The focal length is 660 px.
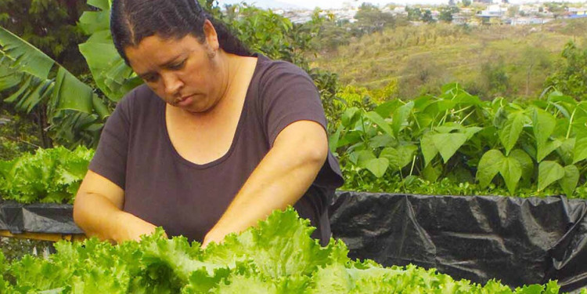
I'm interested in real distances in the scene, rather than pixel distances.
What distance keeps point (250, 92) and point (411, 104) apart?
2.29 meters

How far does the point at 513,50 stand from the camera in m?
16.1

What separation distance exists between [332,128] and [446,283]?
4271 mm

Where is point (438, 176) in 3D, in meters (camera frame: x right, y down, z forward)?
(0.87, 0.18, 3.95)

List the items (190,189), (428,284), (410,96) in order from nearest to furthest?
(428,284), (190,189), (410,96)

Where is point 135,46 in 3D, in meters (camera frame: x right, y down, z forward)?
(-0.37, -0.23, 1.53)

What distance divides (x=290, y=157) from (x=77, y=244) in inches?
19.5

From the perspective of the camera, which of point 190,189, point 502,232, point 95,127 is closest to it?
point 190,189

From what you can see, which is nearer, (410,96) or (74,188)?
(74,188)

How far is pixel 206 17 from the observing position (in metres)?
1.69

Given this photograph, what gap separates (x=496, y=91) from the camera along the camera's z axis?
45.2 ft

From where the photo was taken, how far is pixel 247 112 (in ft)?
5.62

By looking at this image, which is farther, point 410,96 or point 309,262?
point 410,96

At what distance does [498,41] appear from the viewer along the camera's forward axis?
56.3 feet

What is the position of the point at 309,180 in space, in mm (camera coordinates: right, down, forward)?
(37, 79, 1531)

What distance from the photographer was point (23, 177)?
389 centimetres

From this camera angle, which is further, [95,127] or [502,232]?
[95,127]

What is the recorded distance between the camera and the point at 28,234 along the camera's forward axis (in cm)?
396

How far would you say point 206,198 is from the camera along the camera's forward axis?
1661 millimetres

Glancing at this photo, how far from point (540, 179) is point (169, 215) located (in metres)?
2.56

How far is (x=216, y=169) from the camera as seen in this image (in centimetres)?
168

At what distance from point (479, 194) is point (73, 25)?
614 cm

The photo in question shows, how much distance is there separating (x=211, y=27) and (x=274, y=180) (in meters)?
0.47
